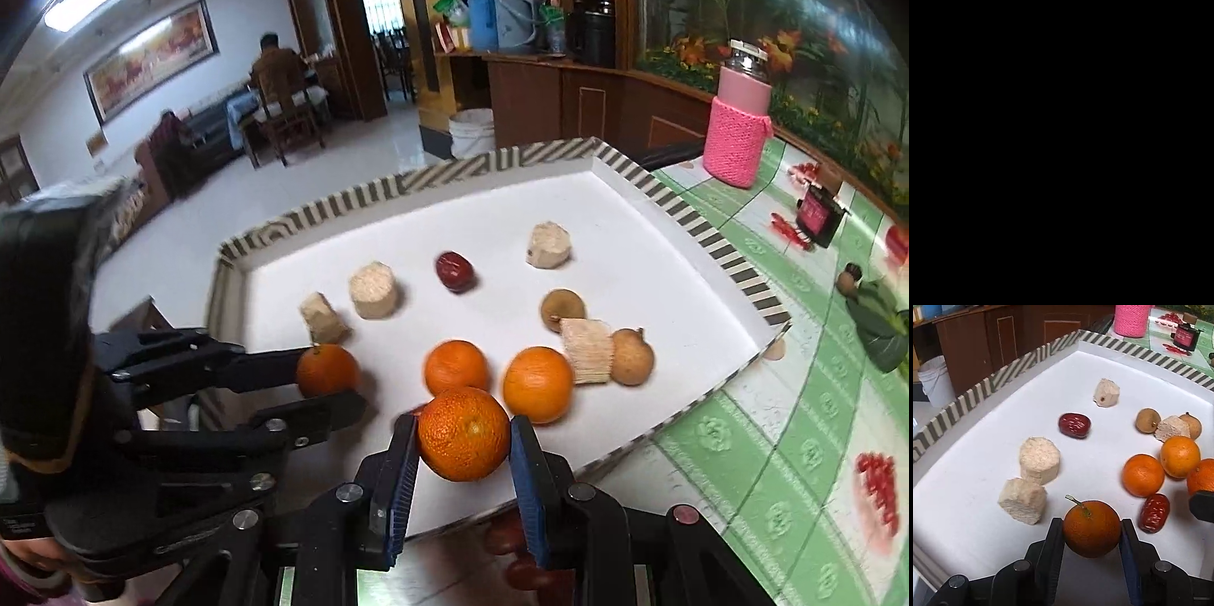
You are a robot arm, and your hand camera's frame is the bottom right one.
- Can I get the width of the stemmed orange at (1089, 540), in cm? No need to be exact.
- 3 cm
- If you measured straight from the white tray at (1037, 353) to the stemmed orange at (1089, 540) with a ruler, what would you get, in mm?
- 206 mm
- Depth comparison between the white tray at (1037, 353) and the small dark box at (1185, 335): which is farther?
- the small dark box
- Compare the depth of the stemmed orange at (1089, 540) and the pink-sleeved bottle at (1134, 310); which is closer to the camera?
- the stemmed orange
